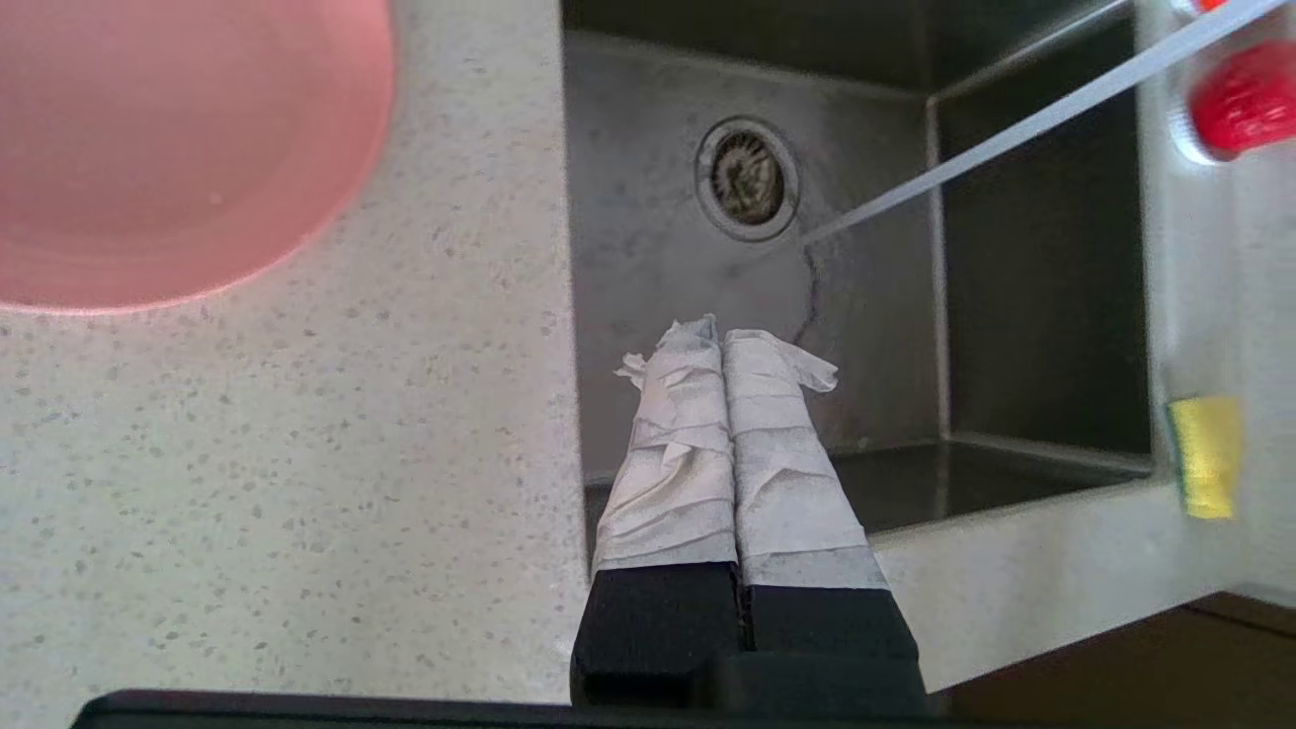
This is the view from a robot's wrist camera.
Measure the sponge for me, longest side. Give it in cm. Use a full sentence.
In real life, the sponge is about 10 centimeters long.
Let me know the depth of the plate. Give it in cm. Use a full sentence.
The z-distance from the camera to the plate is 24 centimeters.
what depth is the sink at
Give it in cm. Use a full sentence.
The distance between the lens and the sink is 58 centimeters.
